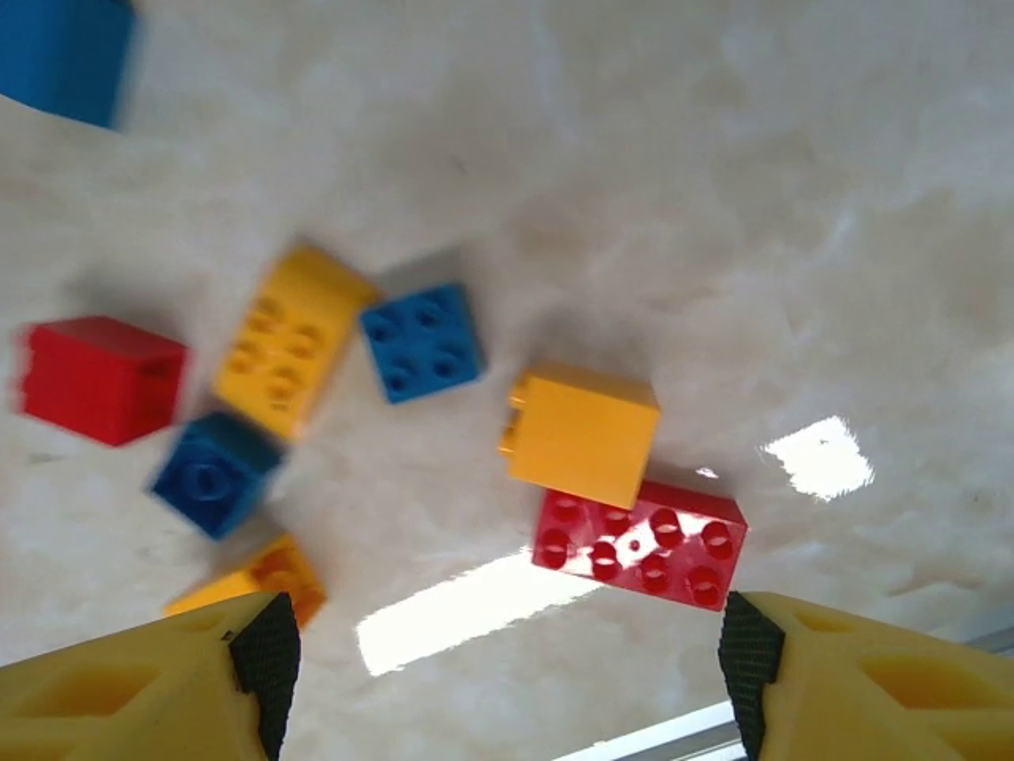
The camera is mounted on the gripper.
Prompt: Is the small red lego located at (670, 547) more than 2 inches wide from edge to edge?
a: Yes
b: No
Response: b: No

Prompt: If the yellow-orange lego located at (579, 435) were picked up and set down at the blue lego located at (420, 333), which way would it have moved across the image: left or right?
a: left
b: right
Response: a: left

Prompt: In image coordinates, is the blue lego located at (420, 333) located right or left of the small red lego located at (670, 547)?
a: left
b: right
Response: a: left

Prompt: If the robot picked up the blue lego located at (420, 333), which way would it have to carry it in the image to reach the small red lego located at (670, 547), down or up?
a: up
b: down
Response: b: down

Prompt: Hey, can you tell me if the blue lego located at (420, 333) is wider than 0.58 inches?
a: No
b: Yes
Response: b: Yes

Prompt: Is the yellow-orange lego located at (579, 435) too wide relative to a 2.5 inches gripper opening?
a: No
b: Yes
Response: a: No

